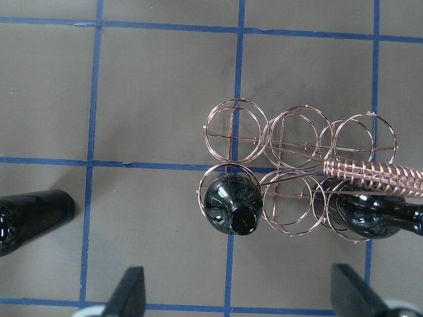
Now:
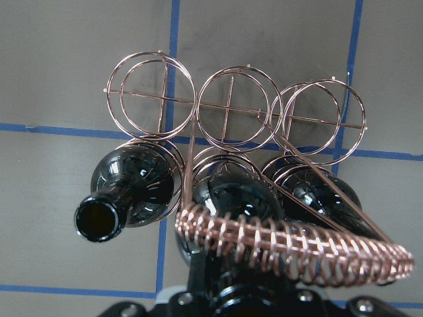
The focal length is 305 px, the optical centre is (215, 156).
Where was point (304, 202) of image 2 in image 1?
[360, 200]
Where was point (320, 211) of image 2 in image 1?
[375, 203]
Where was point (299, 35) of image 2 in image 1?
[332, 87]
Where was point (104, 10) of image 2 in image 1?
[186, 74]
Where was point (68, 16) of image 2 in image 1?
[159, 80]
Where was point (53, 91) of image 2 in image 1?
[145, 135]
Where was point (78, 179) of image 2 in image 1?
[162, 204]
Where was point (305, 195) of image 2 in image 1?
[360, 195]
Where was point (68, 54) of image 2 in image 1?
[158, 107]
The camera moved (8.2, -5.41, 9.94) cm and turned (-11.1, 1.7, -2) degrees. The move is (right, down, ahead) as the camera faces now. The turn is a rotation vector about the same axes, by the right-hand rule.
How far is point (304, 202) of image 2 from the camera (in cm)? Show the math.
In image 1: (360, 200)
Lens distortion: small
With the camera's turn undone = (360, 200) rotated by (11.1, -1.7, 2) degrees = (347, 145)
Shift in y = 145 − 202 = -57 px
Pixels from centre = 145 − 156 = -11 px
Depth = (focal length × move down − pixels from centre × move ahead) ÷ shift = (305 × (-5.41) − (-11) × 9.94) ÷ (-57) = (-1650.05 − (-109.34)) ÷ (-57) = -1540.71 ÷ (-57) = 27.0 cm
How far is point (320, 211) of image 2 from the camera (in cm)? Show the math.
In image 1: (375, 203)
Lens distortion: small
With the camera's turn undone = (375, 203) rotated by (11.1, -1.7, 2) degrees = (361, 149)
Shift in y = 149 − 211 = -62 px
Pixels from centre = 149 − 156 = -7 px
Depth = (focal length × move down − pixels from centre × move ahead) ÷ shift = (305 × (-5.41) − (-7) × 9.94) ÷ (-62) = (-1650.05 − (-69.58)) ÷ (-62) = -1580.47 ÷ (-62) = 25.5 cm
